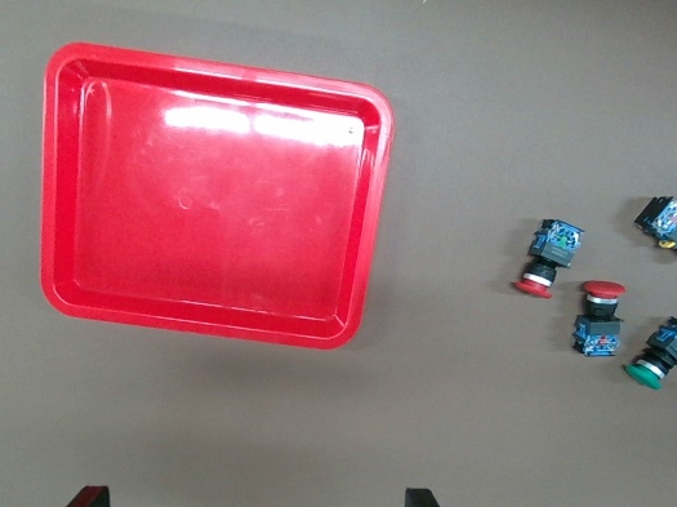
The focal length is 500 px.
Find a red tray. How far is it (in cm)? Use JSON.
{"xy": [213, 188], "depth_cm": 51.5}
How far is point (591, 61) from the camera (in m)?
0.489
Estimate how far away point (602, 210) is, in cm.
52.5
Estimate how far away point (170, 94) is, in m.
0.493
